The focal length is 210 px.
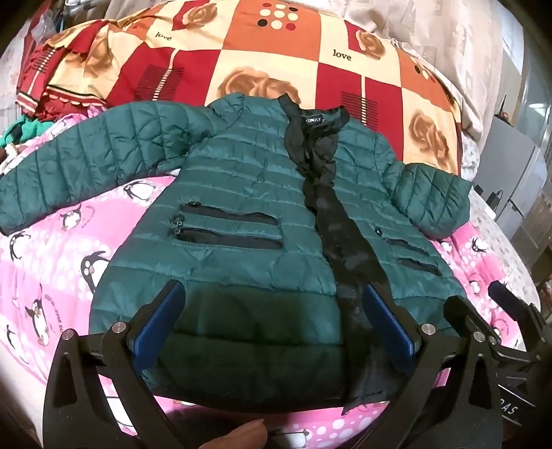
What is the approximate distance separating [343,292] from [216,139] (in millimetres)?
318

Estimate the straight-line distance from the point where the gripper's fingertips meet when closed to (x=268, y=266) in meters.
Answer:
0.04

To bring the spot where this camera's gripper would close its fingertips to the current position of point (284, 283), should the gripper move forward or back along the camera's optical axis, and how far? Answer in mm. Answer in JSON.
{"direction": "forward", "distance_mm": 32}

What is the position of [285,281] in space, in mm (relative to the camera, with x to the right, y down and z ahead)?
(9, 44, 164)

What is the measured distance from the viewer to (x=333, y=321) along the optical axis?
0.475 ft

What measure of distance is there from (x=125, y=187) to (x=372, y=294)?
1.065 feet

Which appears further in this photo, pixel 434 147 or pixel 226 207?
pixel 434 147

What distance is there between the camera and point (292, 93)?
17.74 inches

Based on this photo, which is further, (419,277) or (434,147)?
(434,147)

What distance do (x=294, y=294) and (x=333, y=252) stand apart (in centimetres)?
7.4

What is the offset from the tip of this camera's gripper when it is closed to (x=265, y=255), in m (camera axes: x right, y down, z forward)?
(-0.007, -0.009, 0.053)

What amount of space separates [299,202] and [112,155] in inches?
11.70

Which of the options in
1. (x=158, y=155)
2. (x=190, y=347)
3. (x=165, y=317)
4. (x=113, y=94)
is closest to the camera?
(x=165, y=317)

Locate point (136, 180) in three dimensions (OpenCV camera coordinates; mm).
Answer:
(-213, -71, 274)

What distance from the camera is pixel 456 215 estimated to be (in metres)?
0.35

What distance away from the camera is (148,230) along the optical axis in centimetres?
18.3

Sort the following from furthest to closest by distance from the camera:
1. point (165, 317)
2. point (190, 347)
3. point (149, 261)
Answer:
1. point (149, 261)
2. point (190, 347)
3. point (165, 317)

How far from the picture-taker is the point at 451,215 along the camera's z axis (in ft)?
1.16

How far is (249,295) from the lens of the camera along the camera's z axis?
0.491 feet

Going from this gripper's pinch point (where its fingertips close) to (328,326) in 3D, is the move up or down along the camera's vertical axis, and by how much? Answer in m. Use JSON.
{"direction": "down", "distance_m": 0.040}

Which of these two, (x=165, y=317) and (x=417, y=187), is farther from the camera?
(x=417, y=187)

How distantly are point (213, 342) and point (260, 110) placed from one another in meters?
0.44

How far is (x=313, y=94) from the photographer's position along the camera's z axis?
45.5 centimetres

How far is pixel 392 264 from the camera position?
0.22 m

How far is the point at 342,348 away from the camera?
131 millimetres

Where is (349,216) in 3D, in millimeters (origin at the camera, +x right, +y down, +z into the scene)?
(111, -14, 297)

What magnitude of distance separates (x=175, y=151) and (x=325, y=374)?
366 mm
